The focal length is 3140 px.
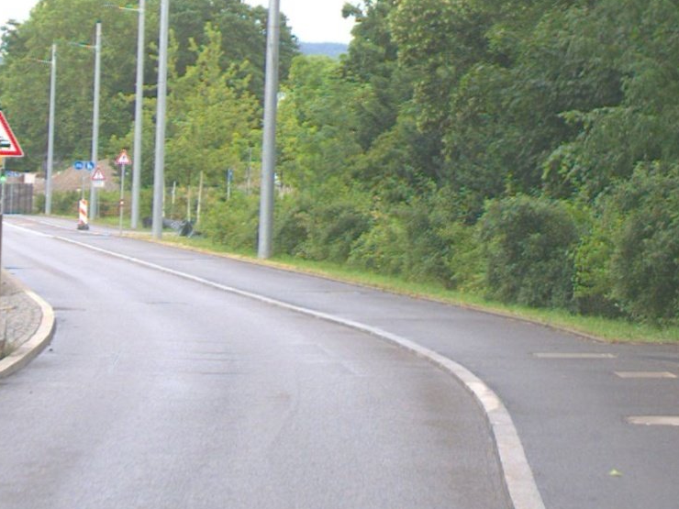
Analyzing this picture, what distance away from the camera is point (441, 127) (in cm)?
7983

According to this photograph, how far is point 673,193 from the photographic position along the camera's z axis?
49119 millimetres

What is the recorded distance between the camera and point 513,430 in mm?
21431

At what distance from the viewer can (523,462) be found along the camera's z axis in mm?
18688
